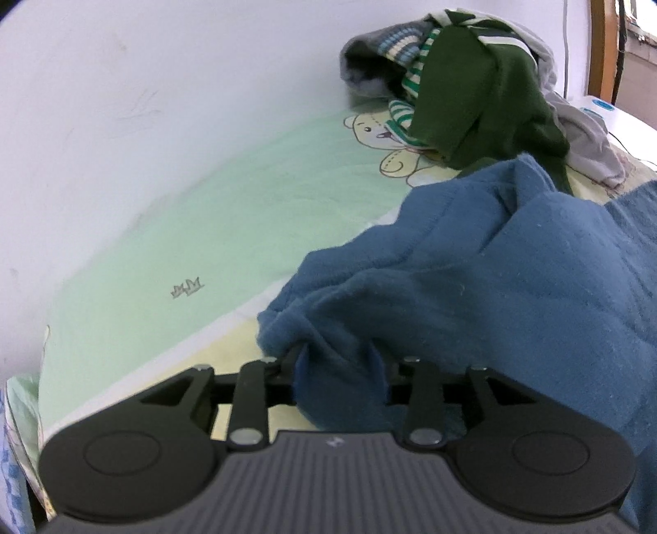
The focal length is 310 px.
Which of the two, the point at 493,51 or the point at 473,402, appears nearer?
the point at 473,402

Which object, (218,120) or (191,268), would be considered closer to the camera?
(191,268)

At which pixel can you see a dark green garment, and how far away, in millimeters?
(472, 94), 221 millimeters

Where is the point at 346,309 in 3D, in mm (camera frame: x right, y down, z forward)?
(5, 19, 163)

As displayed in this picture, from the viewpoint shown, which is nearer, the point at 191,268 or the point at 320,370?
the point at 320,370

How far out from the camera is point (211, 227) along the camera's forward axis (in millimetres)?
287

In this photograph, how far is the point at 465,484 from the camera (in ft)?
0.147

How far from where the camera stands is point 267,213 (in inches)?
11.08

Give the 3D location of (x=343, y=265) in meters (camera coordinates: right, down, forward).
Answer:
(0.004, -0.006, 0.192)

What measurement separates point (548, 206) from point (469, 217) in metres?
0.056

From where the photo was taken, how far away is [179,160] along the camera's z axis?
0.323m

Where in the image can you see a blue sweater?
(472, 287)

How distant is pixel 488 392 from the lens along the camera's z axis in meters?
0.075

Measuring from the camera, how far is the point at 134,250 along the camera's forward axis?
0.295 meters

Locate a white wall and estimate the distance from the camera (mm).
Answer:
[144,82], 241 mm

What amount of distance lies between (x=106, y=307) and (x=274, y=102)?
31.5cm

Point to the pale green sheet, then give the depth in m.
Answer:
(205,230), 0.286 m

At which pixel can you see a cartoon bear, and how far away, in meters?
[382,135], 0.335 meters

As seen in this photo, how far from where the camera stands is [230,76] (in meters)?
0.293

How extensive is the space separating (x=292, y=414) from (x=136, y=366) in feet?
0.474

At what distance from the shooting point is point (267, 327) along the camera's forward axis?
0.553 feet

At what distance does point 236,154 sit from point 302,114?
0.341 feet
